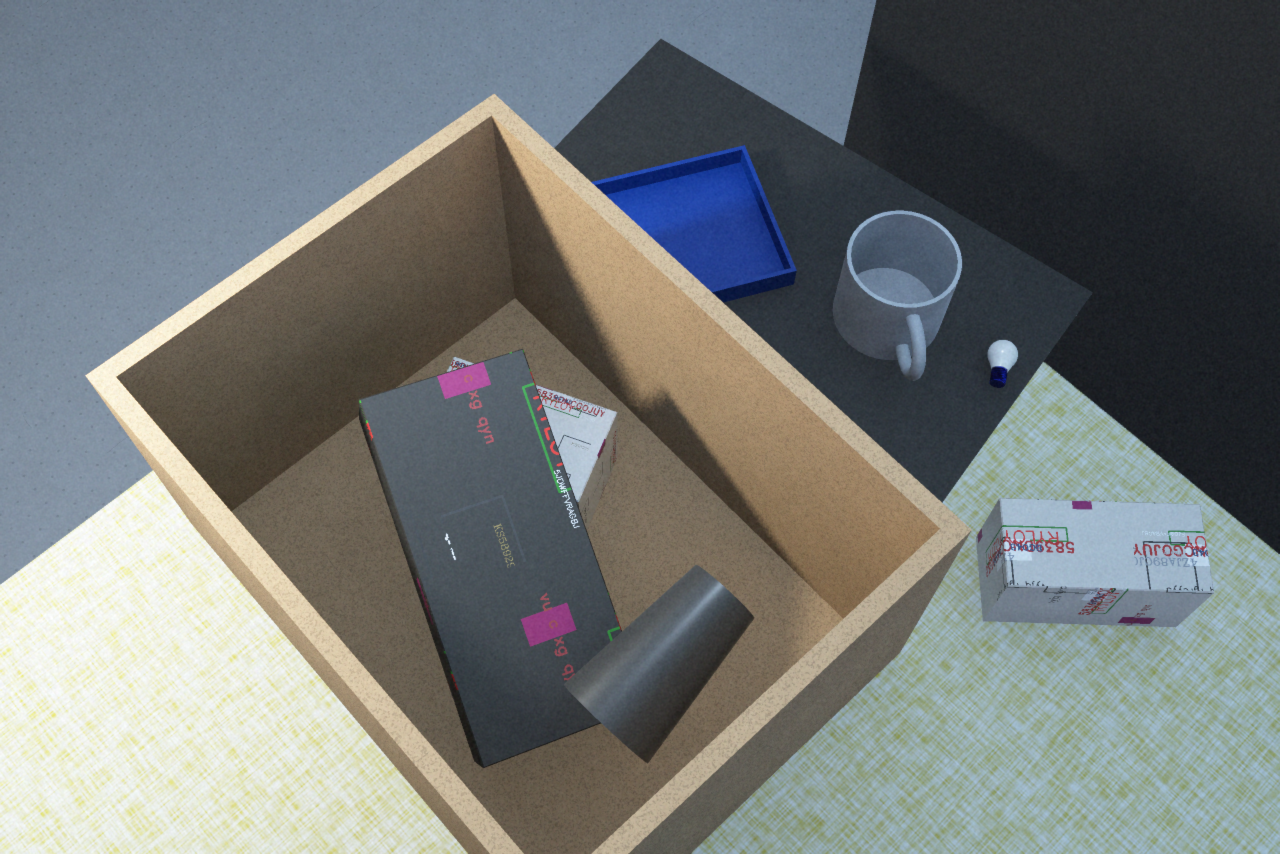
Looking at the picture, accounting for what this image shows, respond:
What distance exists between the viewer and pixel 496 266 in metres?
1.022

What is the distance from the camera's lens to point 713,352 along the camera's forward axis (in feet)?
2.785

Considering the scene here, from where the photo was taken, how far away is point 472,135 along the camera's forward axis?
883 mm

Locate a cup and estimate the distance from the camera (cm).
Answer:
(661, 661), 80.6 cm

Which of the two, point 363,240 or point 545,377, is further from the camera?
point 545,377

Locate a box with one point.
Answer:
(493, 549)

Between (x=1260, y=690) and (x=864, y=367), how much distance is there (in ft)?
1.149

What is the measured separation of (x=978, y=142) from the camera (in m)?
1.411

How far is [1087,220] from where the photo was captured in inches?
53.63

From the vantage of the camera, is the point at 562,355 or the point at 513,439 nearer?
the point at 513,439

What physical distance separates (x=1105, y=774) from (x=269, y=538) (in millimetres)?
586

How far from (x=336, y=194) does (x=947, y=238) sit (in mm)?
1094

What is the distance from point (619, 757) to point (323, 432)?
0.313 metres

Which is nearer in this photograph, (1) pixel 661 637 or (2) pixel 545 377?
(1) pixel 661 637

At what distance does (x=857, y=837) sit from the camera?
90.5 cm

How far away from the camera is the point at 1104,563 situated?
0.914 metres

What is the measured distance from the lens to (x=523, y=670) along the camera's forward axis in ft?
2.811

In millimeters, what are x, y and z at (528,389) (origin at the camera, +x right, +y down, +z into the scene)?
(-70, -24, 887)

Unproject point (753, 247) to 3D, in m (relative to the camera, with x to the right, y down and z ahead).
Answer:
(0.088, -0.140, 1.100)
